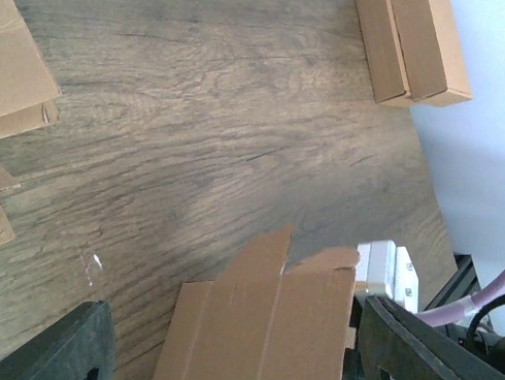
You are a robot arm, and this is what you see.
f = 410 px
The side offset from the fingertips to the box near [255, 347] works out to 0.011 metres right.
In the gripper frame, the box near [255, 347]'s up/down displacement from the approach line is 0.120 metres down.
The image puts the box near [255, 347] at a depth of 0.237 metres.
